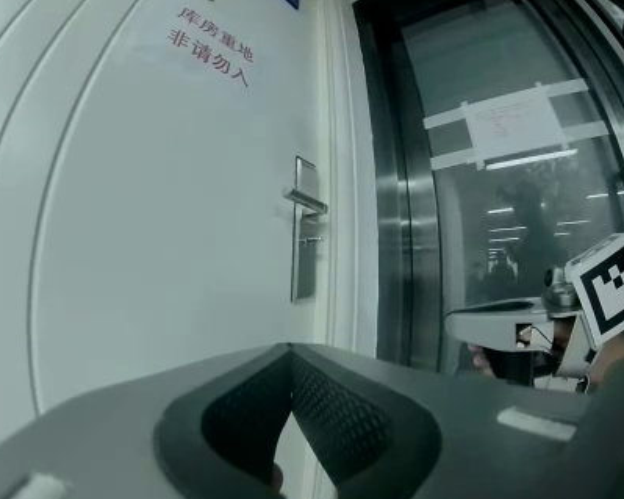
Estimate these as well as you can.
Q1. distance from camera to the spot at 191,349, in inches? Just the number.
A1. 12.3

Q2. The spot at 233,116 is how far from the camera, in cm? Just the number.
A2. 37.8

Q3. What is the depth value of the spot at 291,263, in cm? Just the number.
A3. 49.1

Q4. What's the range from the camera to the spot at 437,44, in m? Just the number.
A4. 0.760

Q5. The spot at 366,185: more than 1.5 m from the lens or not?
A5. no

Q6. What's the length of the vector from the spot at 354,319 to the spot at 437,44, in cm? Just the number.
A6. 116.2

